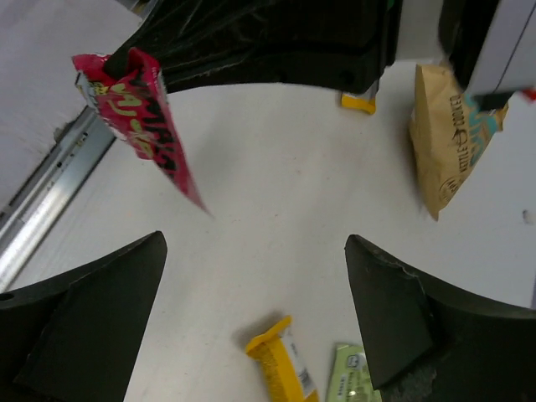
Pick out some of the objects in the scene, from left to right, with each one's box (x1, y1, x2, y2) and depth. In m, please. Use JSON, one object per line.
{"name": "yellow snack bar", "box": [245, 316, 319, 402], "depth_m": 0.355}
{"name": "green snack packet", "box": [327, 344, 381, 402], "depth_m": 0.408}
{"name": "brown chip bag", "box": [410, 64, 508, 220], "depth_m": 0.425}

